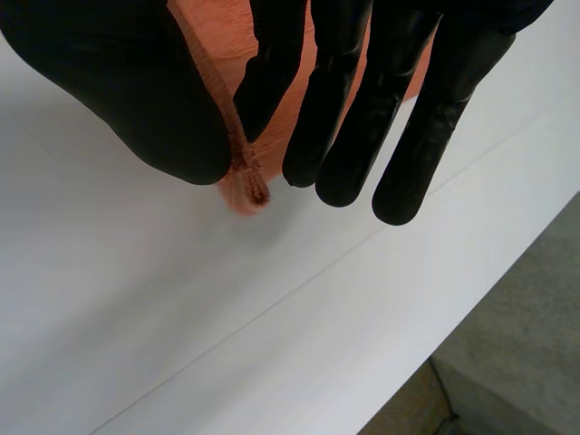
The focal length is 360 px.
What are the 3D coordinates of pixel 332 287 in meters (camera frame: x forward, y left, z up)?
(0.258, -0.033, -0.053)

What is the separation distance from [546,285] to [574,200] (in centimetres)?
23.7

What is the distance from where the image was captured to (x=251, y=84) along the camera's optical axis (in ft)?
0.484

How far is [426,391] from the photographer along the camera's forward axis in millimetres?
1358

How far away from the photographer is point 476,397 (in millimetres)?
1228

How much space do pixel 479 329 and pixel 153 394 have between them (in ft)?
3.666

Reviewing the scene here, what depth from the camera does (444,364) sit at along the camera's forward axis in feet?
4.224

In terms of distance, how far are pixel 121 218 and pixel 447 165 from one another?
0.898 ft

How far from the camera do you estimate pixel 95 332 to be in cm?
18.1

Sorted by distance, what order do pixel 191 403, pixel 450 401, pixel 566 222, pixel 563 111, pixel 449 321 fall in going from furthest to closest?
pixel 450 401 → pixel 566 222 → pixel 563 111 → pixel 449 321 → pixel 191 403

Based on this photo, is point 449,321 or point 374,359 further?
point 449,321

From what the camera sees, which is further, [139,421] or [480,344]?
[480,344]

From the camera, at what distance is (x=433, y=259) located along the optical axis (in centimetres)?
31.5

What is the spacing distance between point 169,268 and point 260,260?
0.186 ft

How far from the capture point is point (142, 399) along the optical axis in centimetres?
19.2

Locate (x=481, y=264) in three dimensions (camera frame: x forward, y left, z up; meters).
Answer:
(0.353, -0.194, -0.049)

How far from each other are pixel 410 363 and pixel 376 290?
77 mm

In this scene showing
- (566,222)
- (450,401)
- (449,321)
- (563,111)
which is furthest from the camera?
(450,401)

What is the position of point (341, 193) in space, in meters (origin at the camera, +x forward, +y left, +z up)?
(0.127, -0.019, 0.008)

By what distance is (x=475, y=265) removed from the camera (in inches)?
13.70

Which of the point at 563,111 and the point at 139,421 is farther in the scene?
the point at 563,111

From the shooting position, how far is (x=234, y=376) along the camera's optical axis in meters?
0.219

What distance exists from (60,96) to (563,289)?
1.000m
